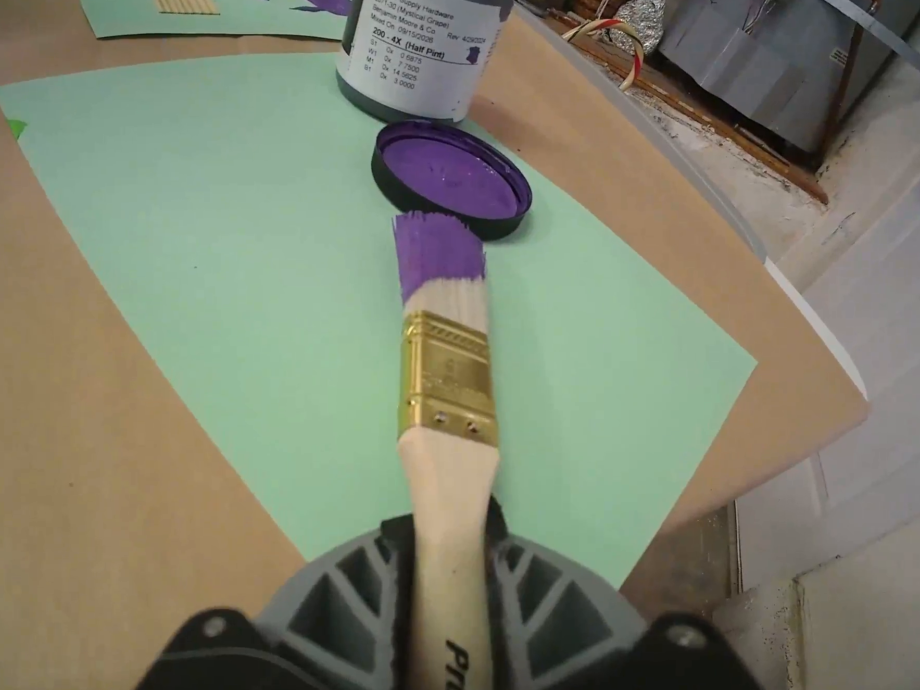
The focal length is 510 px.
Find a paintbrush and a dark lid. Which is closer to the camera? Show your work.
Paintbrush: pixel (446, 411), depth ≈ 13.1 cm
Dark lid: pixel (428, 166), depth ≈ 21.9 cm
Depths: 13.1 < 21.9
Closer: paintbrush
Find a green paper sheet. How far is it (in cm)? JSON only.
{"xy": [243, 249], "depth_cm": 15.9}
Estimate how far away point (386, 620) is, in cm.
8.0
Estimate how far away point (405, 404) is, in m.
0.132
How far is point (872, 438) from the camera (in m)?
0.929
